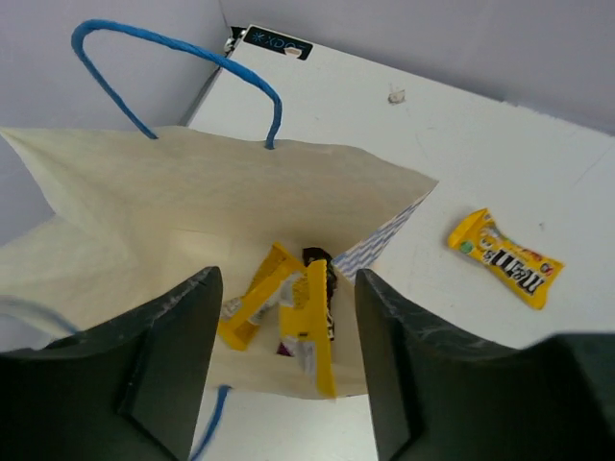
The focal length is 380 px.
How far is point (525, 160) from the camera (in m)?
0.515
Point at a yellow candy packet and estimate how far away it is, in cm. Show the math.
Pixel: (528, 273)
Endpoints: (461, 222), (549, 286)
Size in pixels = sqrt((549 - 461)^2 + (286 - 222)^2) = 109 px
Real size ≈ 12.9 cm
Distance = focal length * real size / size in pixels = 380 * 12.9 / 109 = 45.0 cm
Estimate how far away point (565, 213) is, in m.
0.489
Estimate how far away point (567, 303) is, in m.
0.454
